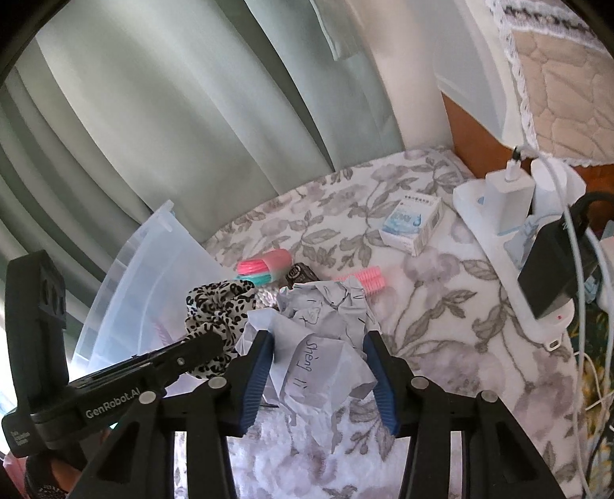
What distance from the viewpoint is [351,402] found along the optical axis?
0.17 metres

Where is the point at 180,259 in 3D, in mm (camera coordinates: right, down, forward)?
(-182, 10, 320)

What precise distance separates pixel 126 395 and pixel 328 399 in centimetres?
9.1

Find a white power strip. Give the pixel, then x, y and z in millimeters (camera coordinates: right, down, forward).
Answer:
(497, 246), at (165, -7, 167)

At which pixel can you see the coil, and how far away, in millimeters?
(263,266), 257 millimeters

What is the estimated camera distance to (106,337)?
17.4 cm

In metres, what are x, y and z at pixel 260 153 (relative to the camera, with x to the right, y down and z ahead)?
(-0.075, -0.157, 0.374)

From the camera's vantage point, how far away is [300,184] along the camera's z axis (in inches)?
16.92

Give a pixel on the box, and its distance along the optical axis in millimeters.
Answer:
(412, 224), 236 millimeters

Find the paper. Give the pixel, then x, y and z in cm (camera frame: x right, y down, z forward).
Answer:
(322,349), at (0.7, 4.4, 10.2)

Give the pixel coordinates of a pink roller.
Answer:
[364, 280]

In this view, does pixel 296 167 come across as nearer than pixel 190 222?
Yes

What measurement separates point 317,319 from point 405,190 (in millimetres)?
255

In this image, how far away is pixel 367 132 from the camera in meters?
0.36

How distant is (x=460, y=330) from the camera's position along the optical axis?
0.546 ft

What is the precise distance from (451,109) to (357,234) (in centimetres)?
22.5

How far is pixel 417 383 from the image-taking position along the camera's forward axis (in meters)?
0.07

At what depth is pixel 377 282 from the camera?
8.93 inches

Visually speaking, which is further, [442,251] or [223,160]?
[223,160]

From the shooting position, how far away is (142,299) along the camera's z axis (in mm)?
241

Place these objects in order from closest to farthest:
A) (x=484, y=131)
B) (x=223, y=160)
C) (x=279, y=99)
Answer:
(x=484, y=131), (x=279, y=99), (x=223, y=160)

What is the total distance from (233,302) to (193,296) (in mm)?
35

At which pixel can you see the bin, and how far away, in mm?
(152, 278), 262 mm
